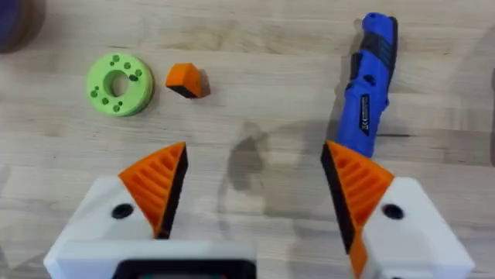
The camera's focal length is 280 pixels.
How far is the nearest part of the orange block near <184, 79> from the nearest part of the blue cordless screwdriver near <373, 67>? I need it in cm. Approximately 18.3 centimeters
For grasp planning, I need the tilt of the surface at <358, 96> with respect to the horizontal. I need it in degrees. Approximately 24 degrees
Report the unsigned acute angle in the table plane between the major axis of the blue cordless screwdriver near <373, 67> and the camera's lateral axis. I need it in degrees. Approximately 77 degrees
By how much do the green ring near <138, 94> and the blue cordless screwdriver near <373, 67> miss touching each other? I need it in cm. Approximately 25.4 centimeters
